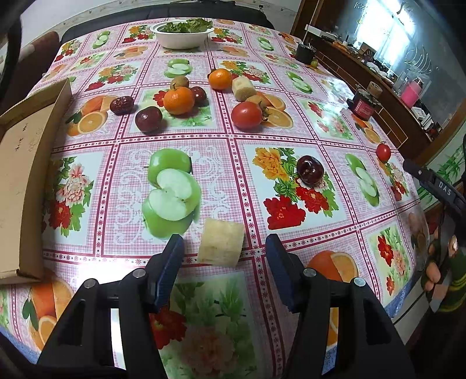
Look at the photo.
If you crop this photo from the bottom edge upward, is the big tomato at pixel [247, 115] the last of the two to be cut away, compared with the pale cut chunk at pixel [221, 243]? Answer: yes
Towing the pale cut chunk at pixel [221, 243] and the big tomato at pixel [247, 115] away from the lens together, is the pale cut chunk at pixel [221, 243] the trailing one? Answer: yes
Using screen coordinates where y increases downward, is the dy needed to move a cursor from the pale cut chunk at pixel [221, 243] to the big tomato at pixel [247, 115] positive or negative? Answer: negative
